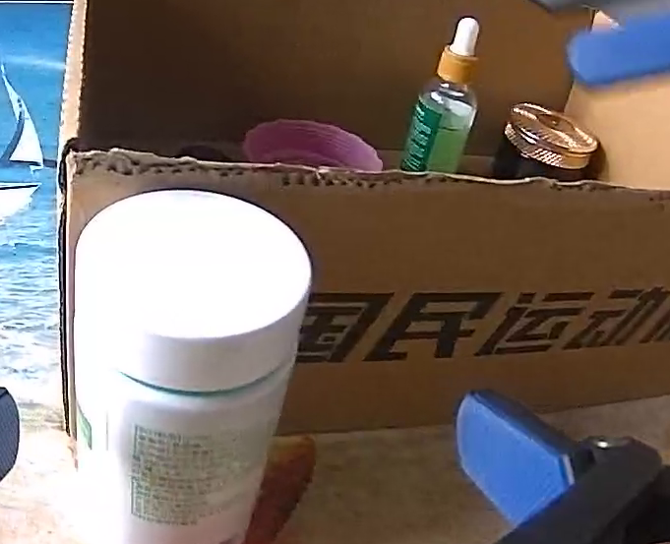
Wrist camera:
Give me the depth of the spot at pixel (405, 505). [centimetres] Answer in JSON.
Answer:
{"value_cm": 25}
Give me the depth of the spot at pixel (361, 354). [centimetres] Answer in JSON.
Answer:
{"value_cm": 24}
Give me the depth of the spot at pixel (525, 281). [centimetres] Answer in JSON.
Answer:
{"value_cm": 23}
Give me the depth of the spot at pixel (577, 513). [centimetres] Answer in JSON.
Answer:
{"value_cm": 8}
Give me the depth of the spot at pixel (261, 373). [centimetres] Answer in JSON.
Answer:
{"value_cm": 15}
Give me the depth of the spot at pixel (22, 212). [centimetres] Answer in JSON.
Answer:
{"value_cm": 33}
